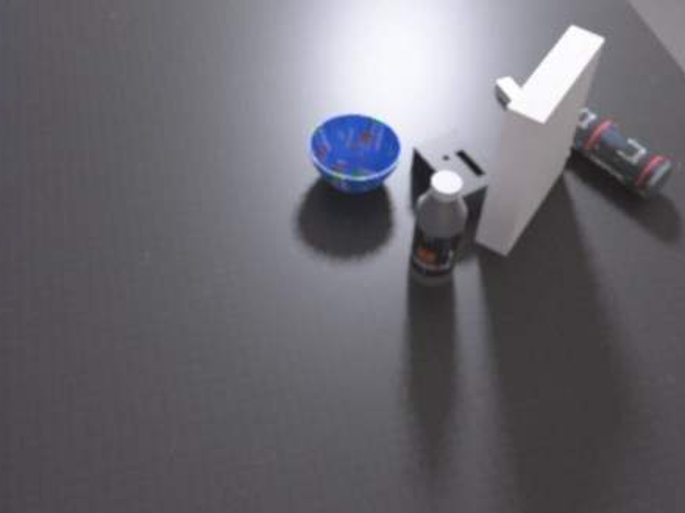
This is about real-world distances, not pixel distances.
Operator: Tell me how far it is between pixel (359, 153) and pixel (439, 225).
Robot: ~22.7 centimeters
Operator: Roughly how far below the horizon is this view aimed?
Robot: ~52°
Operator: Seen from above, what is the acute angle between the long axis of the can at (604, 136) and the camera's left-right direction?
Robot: ~49°
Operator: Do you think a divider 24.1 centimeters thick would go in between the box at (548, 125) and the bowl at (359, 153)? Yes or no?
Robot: no
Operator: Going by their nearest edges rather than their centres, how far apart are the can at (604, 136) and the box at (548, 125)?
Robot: ~3.0 centimeters
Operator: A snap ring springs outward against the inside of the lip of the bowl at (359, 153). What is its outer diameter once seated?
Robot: ~10.7 centimeters
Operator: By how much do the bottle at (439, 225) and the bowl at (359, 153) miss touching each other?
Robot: ~8.1 centimeters
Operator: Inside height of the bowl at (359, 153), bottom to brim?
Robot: ~5.0 centimeters
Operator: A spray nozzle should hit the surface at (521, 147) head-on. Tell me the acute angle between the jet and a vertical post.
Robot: ~90°
